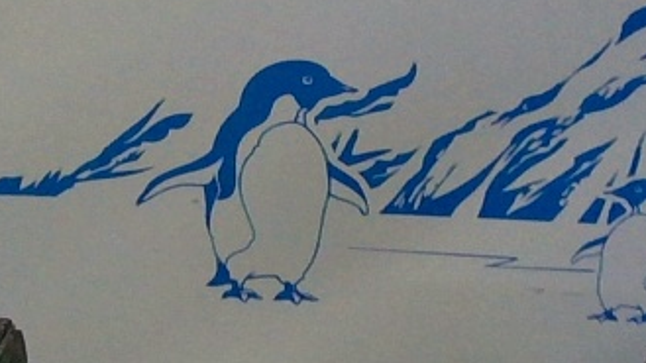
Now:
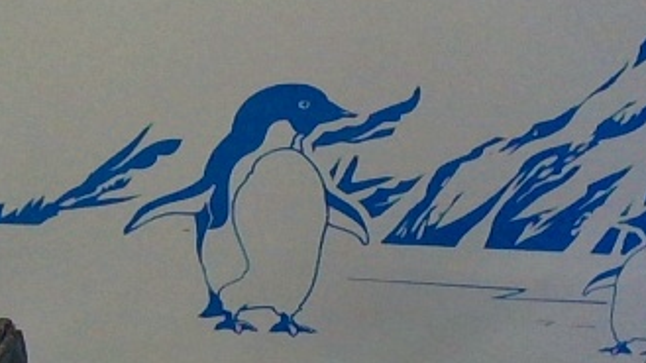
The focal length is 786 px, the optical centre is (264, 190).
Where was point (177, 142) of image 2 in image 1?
[188, 116]
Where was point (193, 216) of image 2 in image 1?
[202, 188]
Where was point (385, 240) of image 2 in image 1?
[384, 210]
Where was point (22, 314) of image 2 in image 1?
[37, 283]
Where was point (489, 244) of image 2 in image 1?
[482, 214]
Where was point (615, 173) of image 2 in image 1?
[600, 145]
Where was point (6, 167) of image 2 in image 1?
[26, 141]
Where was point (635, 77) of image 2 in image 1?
[617, 54]
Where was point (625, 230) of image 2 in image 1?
[610, 200]
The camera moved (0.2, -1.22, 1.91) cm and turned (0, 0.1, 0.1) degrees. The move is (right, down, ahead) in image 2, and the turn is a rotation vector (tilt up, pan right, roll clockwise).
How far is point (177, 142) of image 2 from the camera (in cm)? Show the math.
Match in image 1: (188, 116)
Lens distortion: small
Corrected for the turn = (188, 116) rotated by (0, -0.1, -0.1) degrees = (186, 116)
Parallax in y = 116 − 142 = -26 px
Pixels from centre = 116 − 190 = -74 px
Depth = (focal length × move down − pixels from centre × move ahead) / parallax = (786 × (-1.22) − (-74) × 1.91) / (-26) = (-958.92 − (-141.34)) / (-26) = -817.58 / (-26) = 31.4 cm
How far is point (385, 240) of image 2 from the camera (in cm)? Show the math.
Match in image 1: (384, 210)
Lens distortion: small
Corrected for the turn = (384, 210) rotated by (0, -0.1, -0.1) degrees = (383, 210)
Parallax in y = 210 − 240 = -30 px
Pixels from centre = 210 − 190 = 20 px
Depth = (focal length × move down − pixels from centre × move ahead) / parallax = (786 × (-1.22) − 20 × 1.91) / (-30) = (-958.92 − 38.2) / (-30) = -997.12 / (-30) = 33.2 cm
